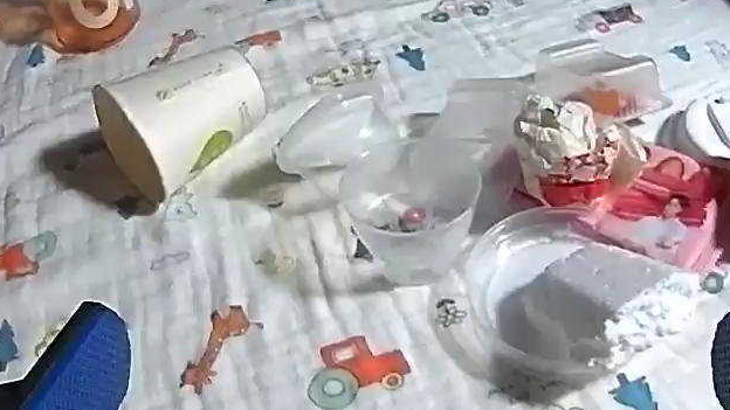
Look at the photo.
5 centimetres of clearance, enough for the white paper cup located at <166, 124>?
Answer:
no
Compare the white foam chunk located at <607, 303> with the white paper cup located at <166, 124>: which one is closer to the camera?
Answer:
the white foam chunk
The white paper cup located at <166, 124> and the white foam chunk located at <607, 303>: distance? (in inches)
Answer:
9.4 inches
